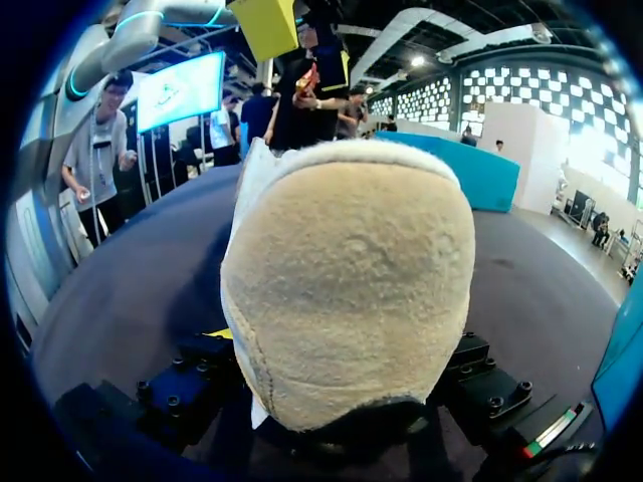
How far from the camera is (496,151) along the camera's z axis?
3796mm

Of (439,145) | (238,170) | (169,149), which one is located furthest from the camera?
(169,149)

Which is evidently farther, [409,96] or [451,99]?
[409,96]

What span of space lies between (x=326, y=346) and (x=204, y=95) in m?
2.16

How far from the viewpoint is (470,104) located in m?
4.07

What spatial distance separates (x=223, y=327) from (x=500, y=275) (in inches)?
11.27

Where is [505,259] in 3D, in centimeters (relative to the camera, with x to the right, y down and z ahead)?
(23.9, 1.8, 22.6)

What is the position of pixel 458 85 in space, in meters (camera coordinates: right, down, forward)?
(3.577, -4.685, 4.011)

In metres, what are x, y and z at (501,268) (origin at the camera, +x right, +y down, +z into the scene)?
(0.211, 0.028, 0.207)

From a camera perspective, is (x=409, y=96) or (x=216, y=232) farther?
(x=409, y=96)

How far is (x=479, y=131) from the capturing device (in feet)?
13.50

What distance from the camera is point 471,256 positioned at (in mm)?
47

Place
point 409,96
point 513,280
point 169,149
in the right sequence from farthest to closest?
point 409,96 → point 169,149 → point 513,280

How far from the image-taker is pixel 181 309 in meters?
0.14

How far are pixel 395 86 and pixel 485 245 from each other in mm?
7850

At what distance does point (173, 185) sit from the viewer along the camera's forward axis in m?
2.32

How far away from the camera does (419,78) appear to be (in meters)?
5.12

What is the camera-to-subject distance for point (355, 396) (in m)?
0.04

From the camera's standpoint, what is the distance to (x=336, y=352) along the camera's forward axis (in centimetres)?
4.5

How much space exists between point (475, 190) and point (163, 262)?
56.5 centimetres

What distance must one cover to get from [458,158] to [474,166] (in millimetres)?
51

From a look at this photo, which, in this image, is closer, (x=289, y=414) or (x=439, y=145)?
(x=289, y=414)

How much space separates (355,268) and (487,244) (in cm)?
31.4
